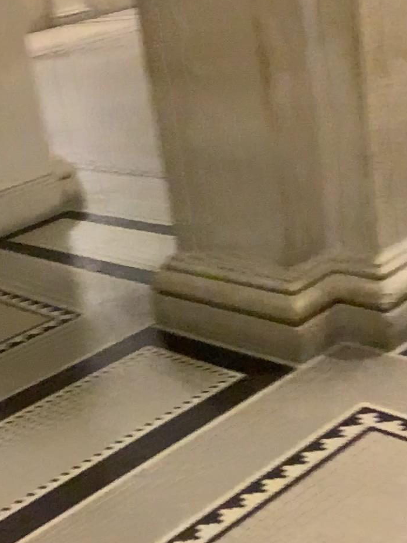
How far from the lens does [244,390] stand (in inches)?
115

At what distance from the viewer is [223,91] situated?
10.0ft

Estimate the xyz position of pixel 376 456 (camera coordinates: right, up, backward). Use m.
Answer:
(0.45, -0.49, -2.47)

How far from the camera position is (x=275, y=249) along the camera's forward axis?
3131 millimetres

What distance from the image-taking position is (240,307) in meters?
3.12

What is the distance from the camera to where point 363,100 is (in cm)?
302

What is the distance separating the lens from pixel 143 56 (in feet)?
9.94

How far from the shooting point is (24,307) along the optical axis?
3.89 m

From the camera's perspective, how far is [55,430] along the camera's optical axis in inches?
113

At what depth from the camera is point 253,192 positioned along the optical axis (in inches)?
121
